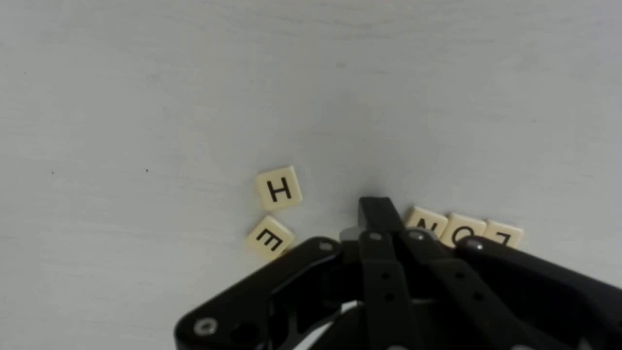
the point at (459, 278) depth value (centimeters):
9.7
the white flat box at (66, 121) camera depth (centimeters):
no white flat box visible
